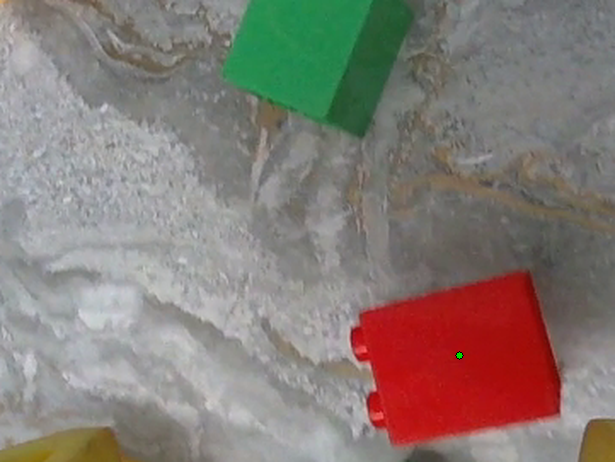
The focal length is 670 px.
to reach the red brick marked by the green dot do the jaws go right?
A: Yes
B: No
A
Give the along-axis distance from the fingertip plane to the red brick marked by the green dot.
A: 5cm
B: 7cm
A
